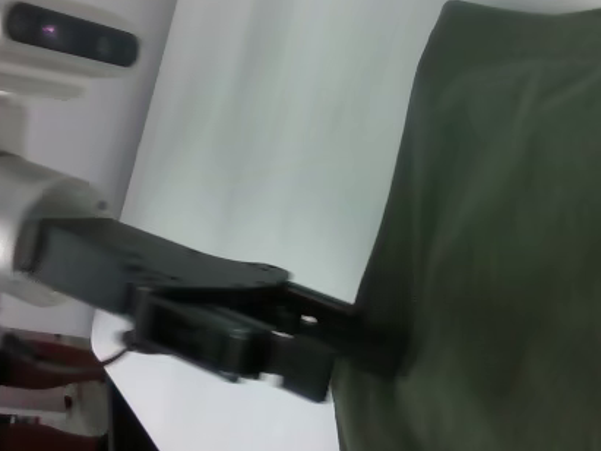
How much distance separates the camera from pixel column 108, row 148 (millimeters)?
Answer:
~867 mm
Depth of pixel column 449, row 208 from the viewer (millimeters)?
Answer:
~379 mm
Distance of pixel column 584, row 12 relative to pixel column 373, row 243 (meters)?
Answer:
~0.152 m
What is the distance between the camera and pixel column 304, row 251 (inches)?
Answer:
~19.4 in
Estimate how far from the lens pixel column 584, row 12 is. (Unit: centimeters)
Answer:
~33.6 cm
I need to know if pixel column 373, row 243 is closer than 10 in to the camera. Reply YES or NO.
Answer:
NO
